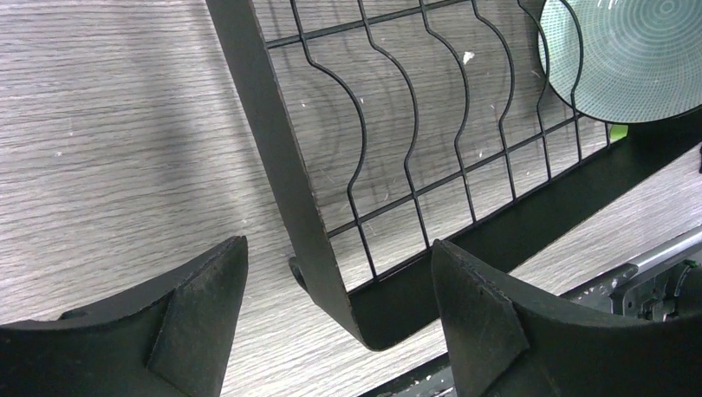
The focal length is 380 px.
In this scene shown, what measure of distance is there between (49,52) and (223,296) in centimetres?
12.0

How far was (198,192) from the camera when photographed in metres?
0.174

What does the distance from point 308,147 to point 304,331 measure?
101mm

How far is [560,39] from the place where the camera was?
25.2cm

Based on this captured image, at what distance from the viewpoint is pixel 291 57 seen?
0.617ft

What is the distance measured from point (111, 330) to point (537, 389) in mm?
76

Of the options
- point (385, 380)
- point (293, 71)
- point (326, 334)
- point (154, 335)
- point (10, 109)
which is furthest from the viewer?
point (385, 380)

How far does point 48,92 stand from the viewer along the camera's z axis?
0.476ft

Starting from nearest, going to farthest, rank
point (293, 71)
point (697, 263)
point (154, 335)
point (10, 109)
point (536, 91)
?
point (154, 335)
point (10, 109)
point (293, 71)
point (536, 91)
point (697, 263)

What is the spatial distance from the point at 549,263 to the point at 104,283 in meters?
0.299

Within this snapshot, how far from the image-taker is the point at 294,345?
8.01 inches

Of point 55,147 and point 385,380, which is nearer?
point 55,147

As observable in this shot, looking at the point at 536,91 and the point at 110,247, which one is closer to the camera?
the point at 110,247

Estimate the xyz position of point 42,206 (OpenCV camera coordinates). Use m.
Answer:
(-0.124, 0.003, 0.147)

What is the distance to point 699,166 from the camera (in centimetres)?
39.2

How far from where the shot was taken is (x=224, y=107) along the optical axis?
0.576 feet

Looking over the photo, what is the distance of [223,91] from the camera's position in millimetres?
175

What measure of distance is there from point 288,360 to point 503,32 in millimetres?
246

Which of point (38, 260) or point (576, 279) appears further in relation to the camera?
point (576, 279)

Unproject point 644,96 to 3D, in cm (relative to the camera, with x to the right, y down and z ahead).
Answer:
(18.2, -6.3, 23.4)

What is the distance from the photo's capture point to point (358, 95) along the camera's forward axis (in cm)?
20.7

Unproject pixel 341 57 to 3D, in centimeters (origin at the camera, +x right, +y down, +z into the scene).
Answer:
(-0.5, -7.5, 20.0)

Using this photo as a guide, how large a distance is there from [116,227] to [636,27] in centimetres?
31.6
